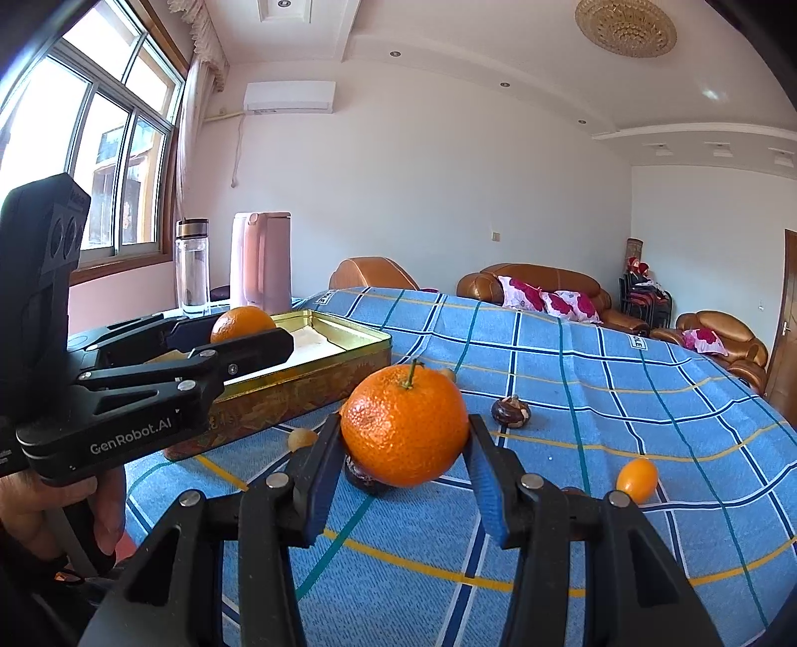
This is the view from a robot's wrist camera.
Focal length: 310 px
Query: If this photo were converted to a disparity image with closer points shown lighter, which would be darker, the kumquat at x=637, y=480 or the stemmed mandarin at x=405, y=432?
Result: The kumquat.
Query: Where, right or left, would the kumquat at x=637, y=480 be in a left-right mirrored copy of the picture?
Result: Left.
